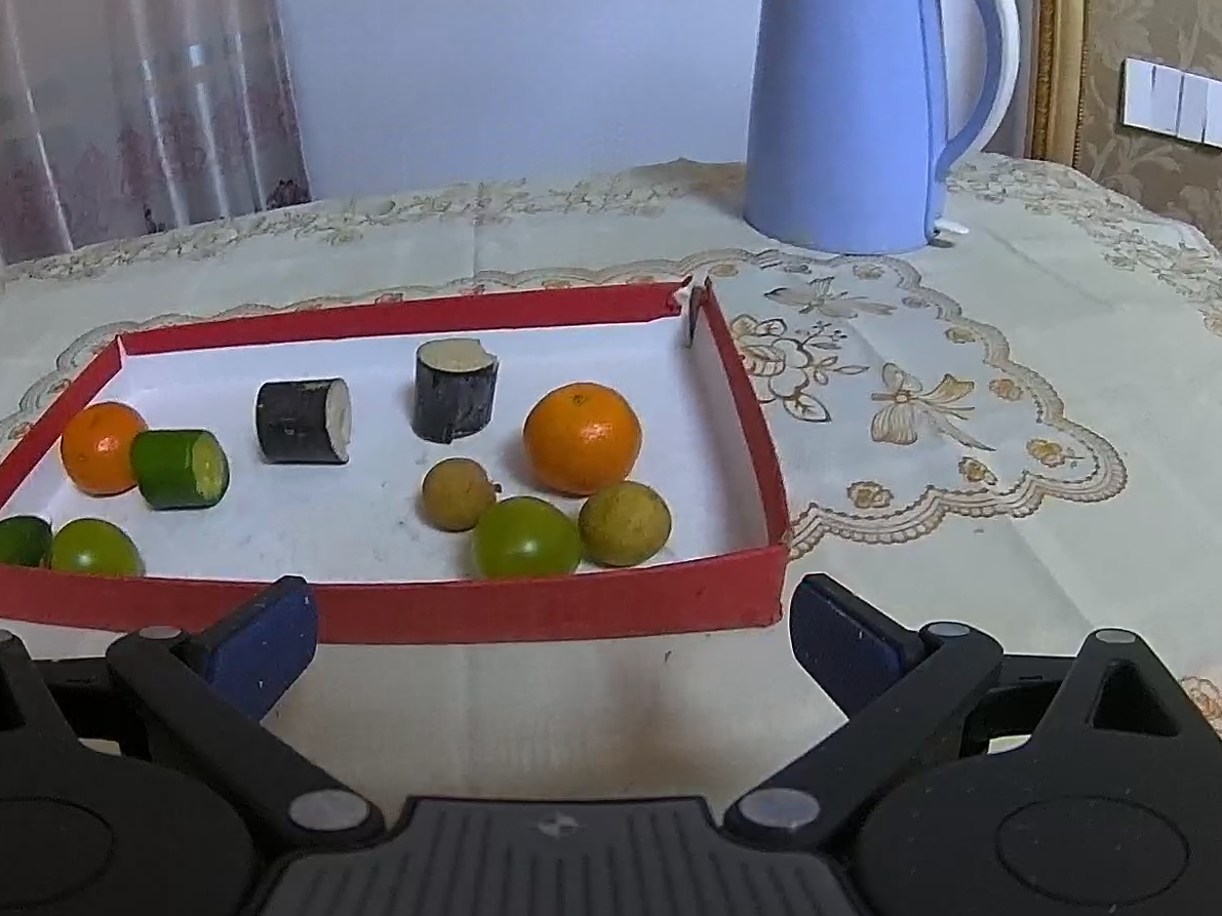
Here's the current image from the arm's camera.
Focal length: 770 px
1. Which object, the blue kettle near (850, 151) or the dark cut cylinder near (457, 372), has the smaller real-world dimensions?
the dark cut cylinder
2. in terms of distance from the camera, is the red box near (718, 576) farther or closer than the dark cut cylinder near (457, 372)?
closer
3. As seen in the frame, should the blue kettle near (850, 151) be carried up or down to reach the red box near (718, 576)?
down
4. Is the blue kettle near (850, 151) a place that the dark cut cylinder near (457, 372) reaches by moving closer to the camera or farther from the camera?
farther
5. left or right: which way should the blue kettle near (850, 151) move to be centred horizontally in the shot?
left
